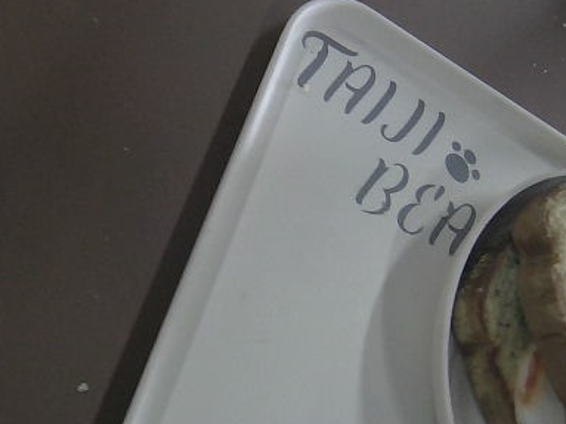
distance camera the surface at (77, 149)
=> about 25.9cm
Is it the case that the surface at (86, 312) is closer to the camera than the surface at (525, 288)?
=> yes
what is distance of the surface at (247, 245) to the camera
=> about 28.0cm
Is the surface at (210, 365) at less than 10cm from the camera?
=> no
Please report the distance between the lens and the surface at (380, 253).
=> about 30.8cm
